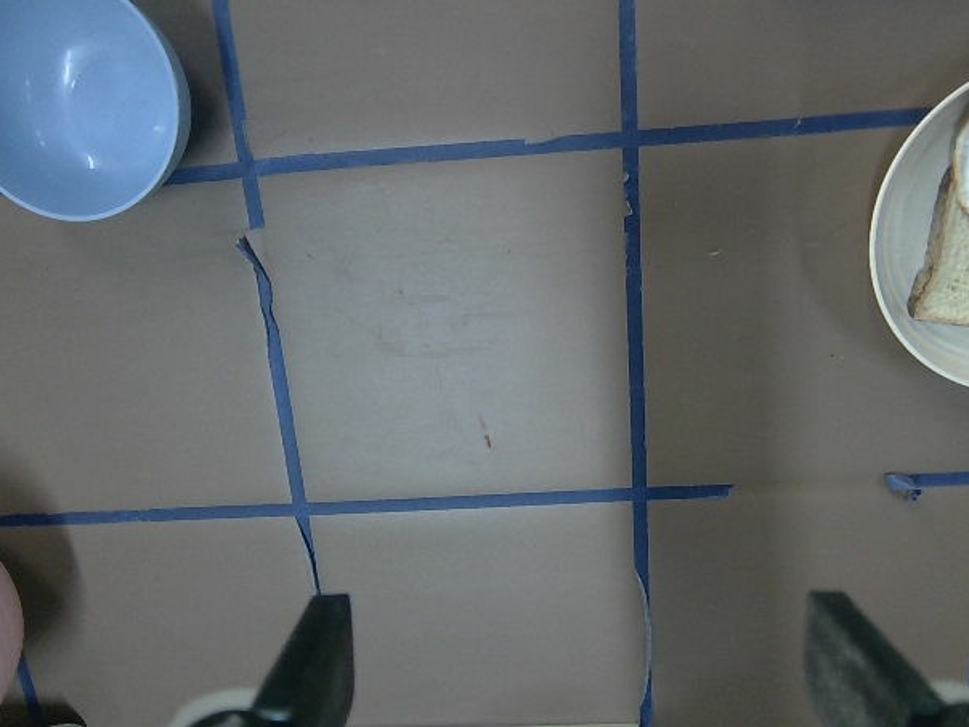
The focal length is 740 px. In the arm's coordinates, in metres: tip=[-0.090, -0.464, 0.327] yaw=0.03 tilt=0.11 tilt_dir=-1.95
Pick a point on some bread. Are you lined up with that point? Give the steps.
Bread: pixel (964, 262)
Going straight down, the gripper lands at: (558, 323)
Error right in the picture ≈ 0.242 m
Error up in the picture ≈ 0.037 m
Picture right, in the arm's axes = (cos(yaw), sin(yaw)) = (cos(0.03), sin(0.03)) = (1.000, 0.030)
Picture up, in the arm's axes = (-sin(yaw), cos(yaw)) = (-0.030, 1.000)
Move = error right × picture right + error up × picture up = 0.242 × (1.000, 0.030) + 0.037 × (-0.030, 1.000) = (0.241, 0.044) m
New position = tip + move = (-0.090, -0.464) + (0.241, 0.044) = (0.151, -0.420) m
Length of the move = √(0.241² + 0.044²) = 0.245 m
Lined up (within 0.02 m)? 0.245 ≥ 0.02, so no
